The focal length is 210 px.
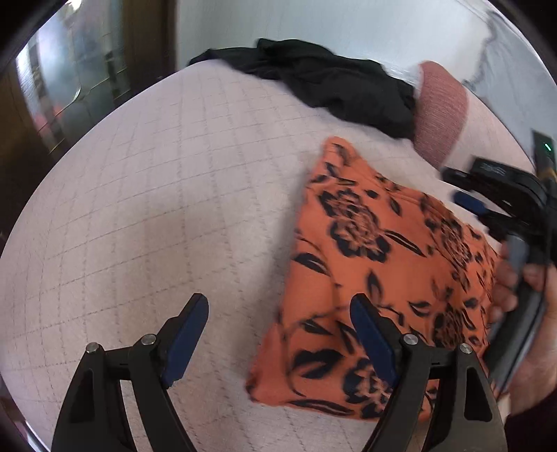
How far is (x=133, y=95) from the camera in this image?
0.519 meters

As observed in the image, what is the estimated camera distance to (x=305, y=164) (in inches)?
9.71

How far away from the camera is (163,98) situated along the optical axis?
27.8 centimetres

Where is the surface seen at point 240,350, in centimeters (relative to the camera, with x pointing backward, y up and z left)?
(-13.9, -8.0, 2.7)

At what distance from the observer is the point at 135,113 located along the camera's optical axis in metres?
0.250

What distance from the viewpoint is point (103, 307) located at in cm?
12.6

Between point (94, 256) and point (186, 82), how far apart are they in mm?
368

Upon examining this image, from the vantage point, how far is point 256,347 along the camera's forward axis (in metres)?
0.143

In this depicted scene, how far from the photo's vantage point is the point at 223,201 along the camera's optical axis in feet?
0.651

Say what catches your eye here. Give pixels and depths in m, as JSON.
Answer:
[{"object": "folded orange flowered cloth", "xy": [375, 277], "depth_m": 0.165}, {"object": "bed", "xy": [156, 191], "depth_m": 0.190}]

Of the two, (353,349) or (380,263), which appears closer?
(353,349)

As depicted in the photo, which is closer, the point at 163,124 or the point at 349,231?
the point at 349,231

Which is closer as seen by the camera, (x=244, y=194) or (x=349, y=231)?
(x=349, y=231)

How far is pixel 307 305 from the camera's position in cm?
13.2

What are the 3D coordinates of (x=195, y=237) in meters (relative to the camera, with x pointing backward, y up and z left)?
(-0.175, 0.002, 0.070)

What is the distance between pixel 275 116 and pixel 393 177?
0.653ft

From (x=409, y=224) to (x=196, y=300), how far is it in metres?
0.220

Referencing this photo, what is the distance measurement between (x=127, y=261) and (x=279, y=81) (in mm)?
414
